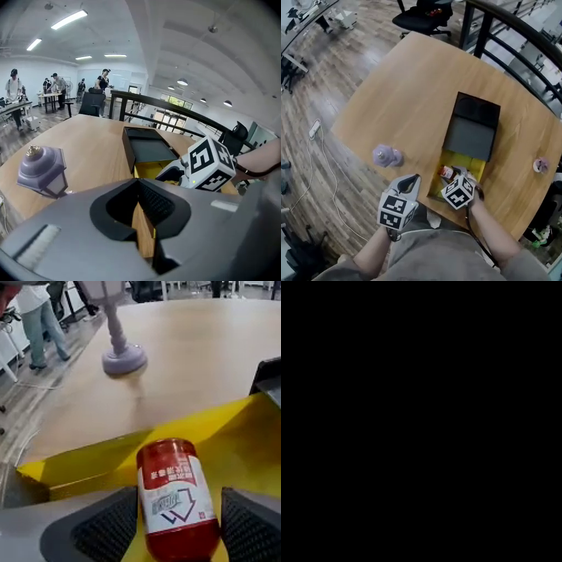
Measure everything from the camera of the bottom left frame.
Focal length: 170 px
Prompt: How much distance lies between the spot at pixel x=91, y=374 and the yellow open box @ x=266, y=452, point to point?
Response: 28.6 cm

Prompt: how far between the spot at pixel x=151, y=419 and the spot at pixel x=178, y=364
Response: 11.5 cm

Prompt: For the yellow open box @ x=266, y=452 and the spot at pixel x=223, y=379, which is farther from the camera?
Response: the spot at pixel x=223, y=379

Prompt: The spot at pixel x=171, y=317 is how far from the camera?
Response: 38.9 cm

